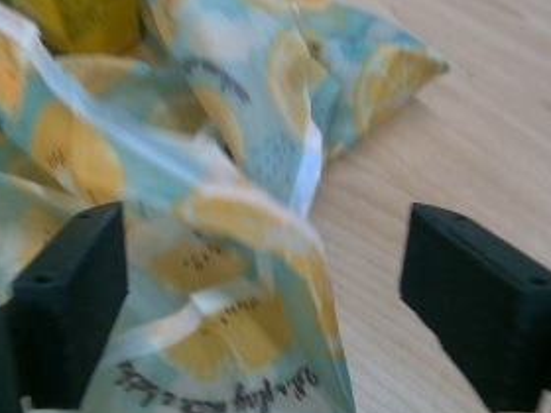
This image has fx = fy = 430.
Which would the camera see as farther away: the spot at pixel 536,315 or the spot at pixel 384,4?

the spot at pixel 384,4

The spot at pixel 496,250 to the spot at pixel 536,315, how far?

1.4 cm

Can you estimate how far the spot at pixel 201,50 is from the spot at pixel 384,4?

14.8 cm

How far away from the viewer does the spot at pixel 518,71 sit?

23.1 cm

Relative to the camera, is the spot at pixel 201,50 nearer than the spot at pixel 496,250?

no

